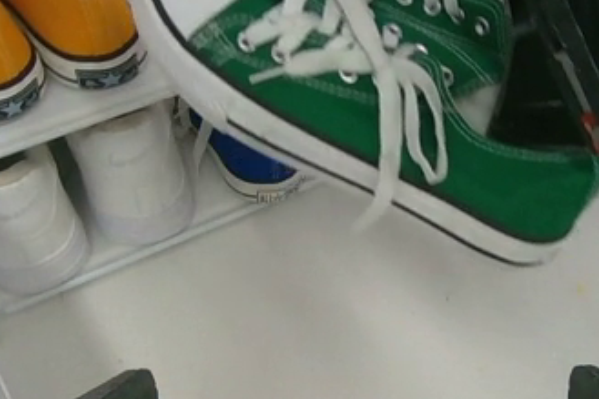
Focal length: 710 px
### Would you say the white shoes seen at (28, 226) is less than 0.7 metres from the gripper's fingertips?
Yes

